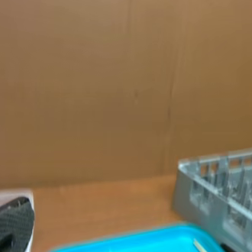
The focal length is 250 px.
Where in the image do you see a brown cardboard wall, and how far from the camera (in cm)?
(99, 76), 60.6 cm

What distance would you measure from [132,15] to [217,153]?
0.481 metres

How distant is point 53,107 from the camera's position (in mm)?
603

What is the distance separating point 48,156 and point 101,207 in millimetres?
187

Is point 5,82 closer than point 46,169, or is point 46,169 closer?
point 5,82

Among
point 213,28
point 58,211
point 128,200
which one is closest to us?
point 58,211

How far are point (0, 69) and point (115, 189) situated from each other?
380 mm

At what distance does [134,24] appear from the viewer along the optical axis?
0.590 metres

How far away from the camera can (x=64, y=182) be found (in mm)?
662

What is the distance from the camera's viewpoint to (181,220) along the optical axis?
0.524 metres

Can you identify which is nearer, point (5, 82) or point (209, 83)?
point (5, 82)

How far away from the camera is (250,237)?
37.9 cm

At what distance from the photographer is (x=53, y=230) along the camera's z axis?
0.491 metres

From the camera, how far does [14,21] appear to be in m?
0.534

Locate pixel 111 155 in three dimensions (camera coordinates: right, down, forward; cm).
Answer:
(-3.6, 7.9, 67.4)

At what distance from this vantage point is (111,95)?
0.626 m

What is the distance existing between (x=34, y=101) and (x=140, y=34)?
295 mm

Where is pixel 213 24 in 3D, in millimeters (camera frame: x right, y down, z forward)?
(234, -271, 638)
